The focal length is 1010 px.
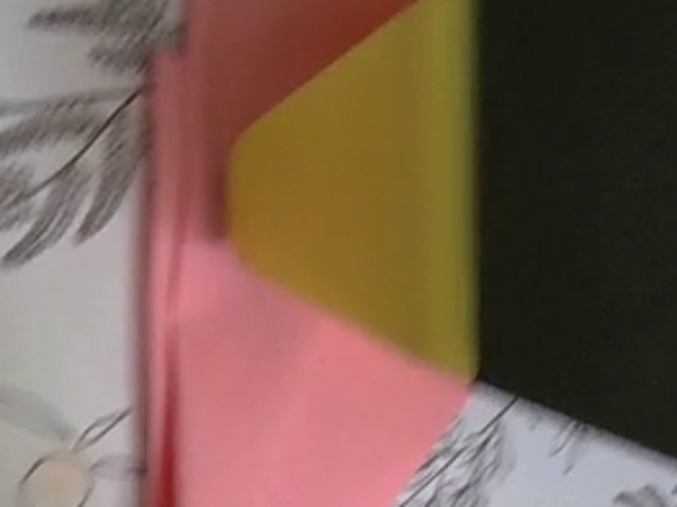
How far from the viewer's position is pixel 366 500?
0.139m

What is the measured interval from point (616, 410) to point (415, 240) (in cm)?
2.3

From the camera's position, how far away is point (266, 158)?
112 mm

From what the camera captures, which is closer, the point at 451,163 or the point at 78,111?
the point at 451,163

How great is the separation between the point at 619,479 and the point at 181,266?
0.105 meters

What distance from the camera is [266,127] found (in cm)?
11.2

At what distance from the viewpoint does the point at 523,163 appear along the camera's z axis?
0.090m

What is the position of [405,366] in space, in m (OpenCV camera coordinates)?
(0.010, 0.016, 0.145)

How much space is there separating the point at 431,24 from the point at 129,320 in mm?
48

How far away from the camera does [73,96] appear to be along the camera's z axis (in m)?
0.113

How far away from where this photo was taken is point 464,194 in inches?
3.59

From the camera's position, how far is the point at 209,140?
0.407 ft

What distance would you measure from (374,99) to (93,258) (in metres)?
0.037

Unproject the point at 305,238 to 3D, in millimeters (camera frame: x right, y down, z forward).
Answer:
(-4, -1, 107)

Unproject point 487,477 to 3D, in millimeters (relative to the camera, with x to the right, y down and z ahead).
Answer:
(24, 36, 159)

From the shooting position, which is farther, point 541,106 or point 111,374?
point 111,374

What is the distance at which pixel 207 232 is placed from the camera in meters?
0.123

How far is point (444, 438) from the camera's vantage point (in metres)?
0.152

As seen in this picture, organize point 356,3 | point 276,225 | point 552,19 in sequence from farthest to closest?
point 356,3 → point 276,225 → point 552,19

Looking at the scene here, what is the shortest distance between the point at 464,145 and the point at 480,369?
2.0cm

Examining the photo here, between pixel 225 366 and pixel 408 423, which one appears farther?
pixel 408 423

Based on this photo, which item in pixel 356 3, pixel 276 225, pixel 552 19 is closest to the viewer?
pixel 552 19
